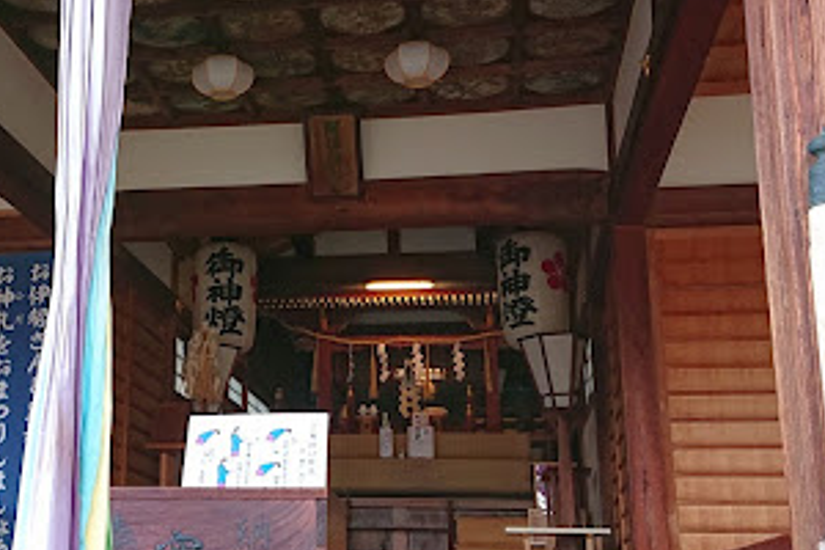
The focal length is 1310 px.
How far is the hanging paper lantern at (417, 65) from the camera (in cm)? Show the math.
Edges: (383, 65), (450, 65)
Real size ≈ 36.1 cm
Size in the image = 450 - 383 = 67 px
Depth = focal length * real size / size in the image = 1310 * 36.1 / 67 = 705.8 cm
